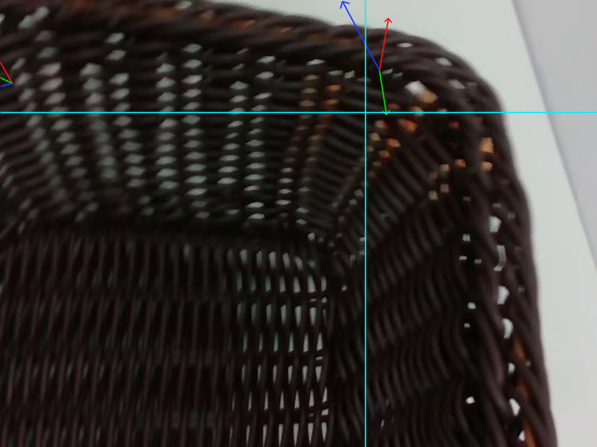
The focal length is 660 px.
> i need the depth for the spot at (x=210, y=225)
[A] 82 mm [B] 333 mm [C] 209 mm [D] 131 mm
[B]
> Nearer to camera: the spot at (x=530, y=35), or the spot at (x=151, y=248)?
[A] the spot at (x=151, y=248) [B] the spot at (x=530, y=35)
[A]
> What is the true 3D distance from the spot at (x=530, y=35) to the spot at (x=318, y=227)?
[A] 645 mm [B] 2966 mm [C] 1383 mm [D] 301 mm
[D]
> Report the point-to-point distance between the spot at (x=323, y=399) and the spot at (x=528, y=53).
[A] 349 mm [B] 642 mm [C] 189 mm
[A]
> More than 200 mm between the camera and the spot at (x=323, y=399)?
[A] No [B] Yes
[B]
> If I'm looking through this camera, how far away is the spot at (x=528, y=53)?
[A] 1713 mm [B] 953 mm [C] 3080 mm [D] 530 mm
[D]
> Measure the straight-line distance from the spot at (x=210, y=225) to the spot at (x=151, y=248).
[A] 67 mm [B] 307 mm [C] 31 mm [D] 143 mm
[C]
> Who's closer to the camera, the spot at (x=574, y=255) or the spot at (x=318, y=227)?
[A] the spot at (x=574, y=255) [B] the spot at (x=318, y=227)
[B]
